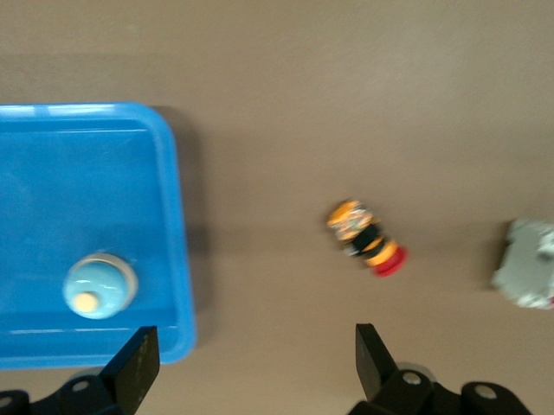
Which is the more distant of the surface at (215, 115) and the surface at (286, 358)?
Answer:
The surface at (286, 358)
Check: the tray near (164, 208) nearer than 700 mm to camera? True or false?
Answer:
True
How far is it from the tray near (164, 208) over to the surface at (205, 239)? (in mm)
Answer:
59 mm
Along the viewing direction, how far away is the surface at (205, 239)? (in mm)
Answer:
341 mm
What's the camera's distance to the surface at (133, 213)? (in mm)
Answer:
331 mm
